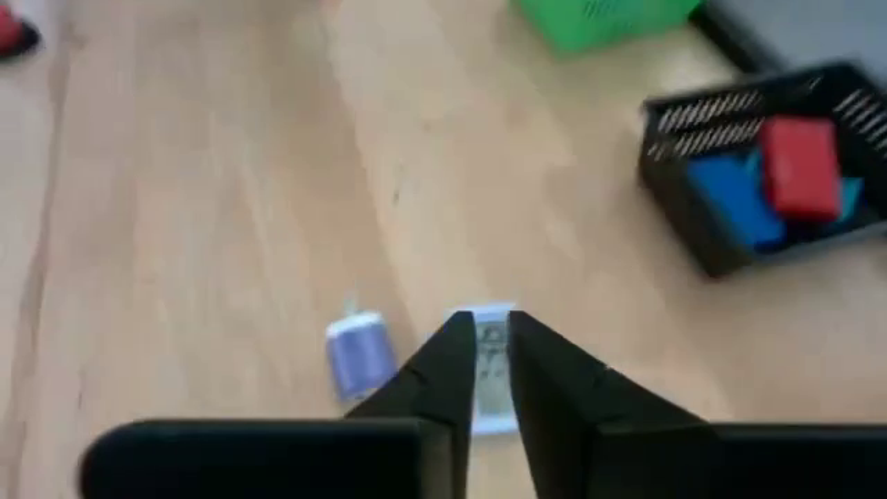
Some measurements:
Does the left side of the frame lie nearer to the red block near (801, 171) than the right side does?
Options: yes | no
no
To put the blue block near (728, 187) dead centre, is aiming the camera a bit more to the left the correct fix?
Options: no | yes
no
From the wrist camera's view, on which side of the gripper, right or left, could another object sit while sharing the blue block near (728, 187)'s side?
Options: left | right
right
